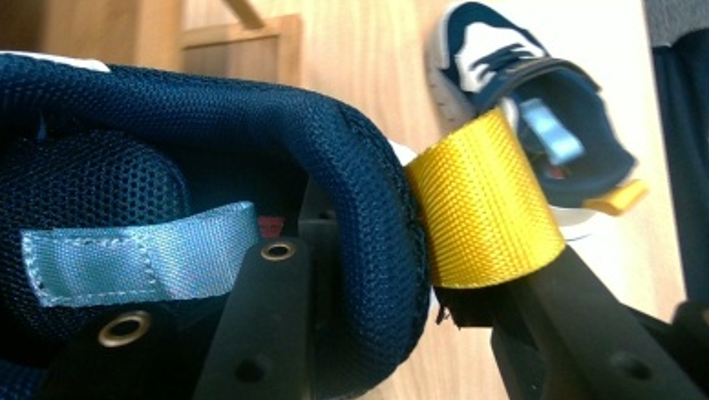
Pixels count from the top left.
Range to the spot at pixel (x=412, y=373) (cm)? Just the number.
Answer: 33
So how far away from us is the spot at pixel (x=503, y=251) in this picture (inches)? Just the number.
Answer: 3
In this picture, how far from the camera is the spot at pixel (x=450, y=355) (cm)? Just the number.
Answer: 33
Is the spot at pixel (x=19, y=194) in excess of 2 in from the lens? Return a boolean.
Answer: True
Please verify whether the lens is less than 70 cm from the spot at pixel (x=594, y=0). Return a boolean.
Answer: True
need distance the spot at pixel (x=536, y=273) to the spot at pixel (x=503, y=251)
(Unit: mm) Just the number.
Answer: 7
